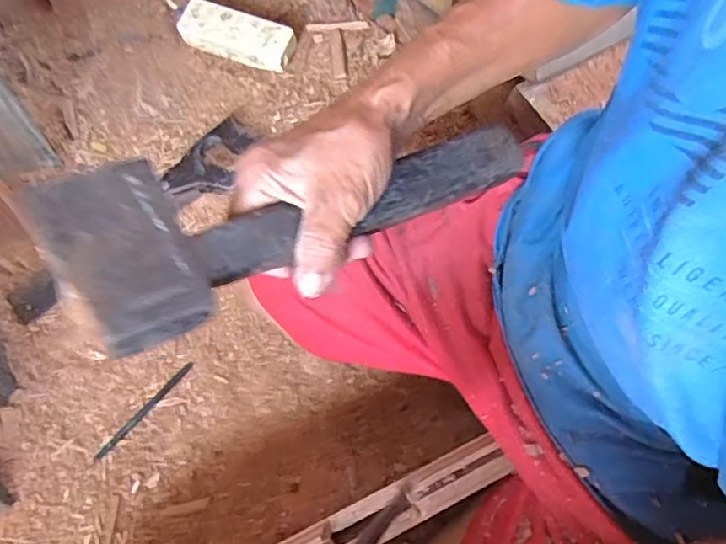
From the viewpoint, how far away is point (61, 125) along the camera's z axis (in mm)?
790

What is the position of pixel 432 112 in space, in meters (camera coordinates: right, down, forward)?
(0.047, -0.106, 0.403)

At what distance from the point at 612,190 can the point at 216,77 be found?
64.8 centimetres

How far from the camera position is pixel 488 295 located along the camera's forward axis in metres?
0.518

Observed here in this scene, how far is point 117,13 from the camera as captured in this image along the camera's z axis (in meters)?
0.856

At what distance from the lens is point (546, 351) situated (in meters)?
0.441

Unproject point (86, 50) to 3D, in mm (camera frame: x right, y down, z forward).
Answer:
(-385, -310, 849)

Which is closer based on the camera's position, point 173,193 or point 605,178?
point 605,178

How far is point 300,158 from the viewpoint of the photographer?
0.356 metres

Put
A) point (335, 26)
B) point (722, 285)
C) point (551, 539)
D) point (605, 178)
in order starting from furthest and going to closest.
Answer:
point (335, 26) > point (551, 539) > point (605, 178) > point (722, 285)

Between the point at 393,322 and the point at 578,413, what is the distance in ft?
0.628

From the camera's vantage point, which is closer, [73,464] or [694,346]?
[694,346]

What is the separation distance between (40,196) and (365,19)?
2.045 feet

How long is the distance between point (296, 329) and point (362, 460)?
18.1 cm

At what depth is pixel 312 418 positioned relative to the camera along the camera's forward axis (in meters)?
0.700

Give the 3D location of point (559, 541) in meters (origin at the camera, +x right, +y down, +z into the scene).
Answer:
(0.150, 0.205, 0.474)

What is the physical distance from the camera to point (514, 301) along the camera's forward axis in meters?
0.464

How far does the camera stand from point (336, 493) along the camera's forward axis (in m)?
0.691

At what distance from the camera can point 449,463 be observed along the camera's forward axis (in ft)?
1.725

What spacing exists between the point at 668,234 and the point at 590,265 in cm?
8.1

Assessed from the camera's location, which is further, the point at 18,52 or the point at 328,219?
the point at 18,52

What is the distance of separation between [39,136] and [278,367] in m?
0.412

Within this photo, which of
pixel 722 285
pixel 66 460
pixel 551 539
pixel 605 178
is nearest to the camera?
pixel 722 285
